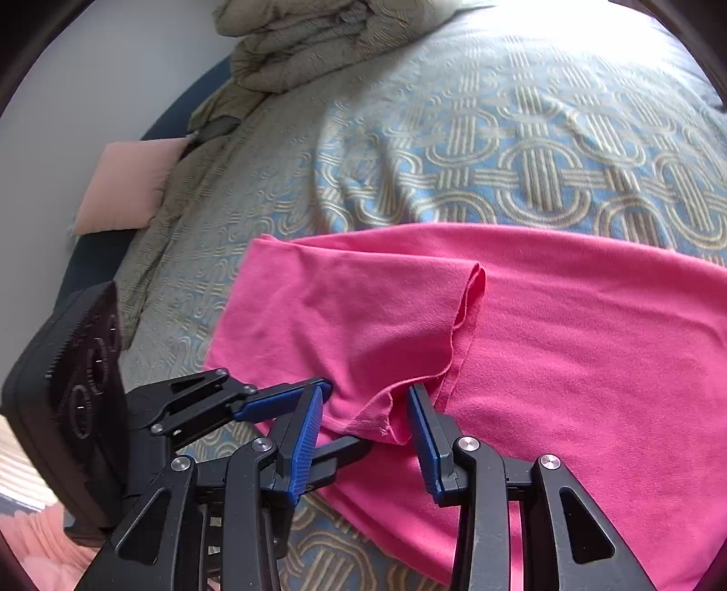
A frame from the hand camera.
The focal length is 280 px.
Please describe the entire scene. A bright pink piece of fabric, partly folded over, lies on a bed covered with a blue and beige patterned bedspread. Black mechanical grippers with blue pads reach in from the lower part of the view, beside a black device on the left. Bunched bedding and a pink cushion are visible in the background near a pale wall.
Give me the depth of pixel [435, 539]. ~101 mm.
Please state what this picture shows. The picture shows black gripper fingers with blue pads at the folded edge of a pink cloth lying on a patterned bedspread.
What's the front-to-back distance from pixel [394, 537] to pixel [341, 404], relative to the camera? ~48 mm.
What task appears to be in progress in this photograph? Folding a piece of fabric
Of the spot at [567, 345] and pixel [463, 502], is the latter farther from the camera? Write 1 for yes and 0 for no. 0
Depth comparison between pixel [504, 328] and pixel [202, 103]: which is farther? Pixel [202, 103].
